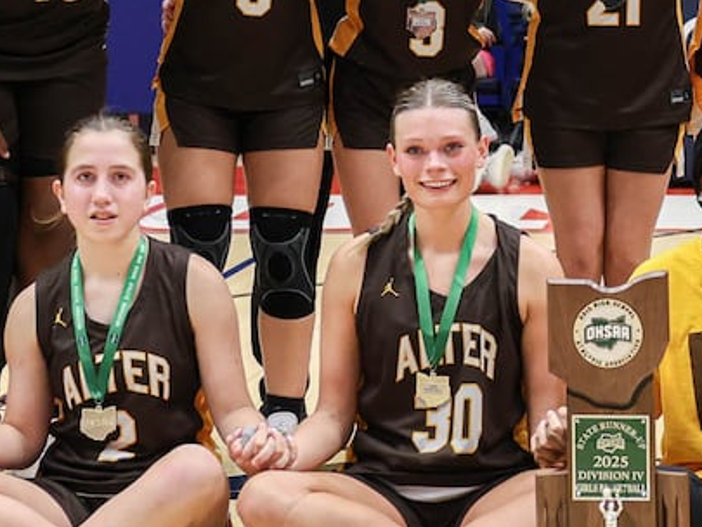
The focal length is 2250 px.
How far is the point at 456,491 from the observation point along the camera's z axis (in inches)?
160

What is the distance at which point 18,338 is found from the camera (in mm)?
4233

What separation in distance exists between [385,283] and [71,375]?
589 mm

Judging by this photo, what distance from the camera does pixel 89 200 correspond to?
4147mm

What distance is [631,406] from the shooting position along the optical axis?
3.66 m

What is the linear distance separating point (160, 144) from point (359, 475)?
1142 millimetres

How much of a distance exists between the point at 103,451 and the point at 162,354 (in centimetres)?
21

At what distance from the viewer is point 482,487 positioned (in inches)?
161

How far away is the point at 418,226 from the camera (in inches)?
164

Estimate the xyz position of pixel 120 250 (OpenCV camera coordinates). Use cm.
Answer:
(-42, -3, 424)

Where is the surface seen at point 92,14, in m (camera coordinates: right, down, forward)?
(-0.54, -0.52, 4.83)

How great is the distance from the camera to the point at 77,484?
167 inches

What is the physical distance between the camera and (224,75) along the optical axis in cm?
477

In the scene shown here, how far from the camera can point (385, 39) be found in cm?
483

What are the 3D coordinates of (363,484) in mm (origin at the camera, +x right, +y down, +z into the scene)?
(24, 389, 4039)

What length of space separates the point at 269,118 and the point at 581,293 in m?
1.36

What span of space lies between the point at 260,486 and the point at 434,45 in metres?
1.26
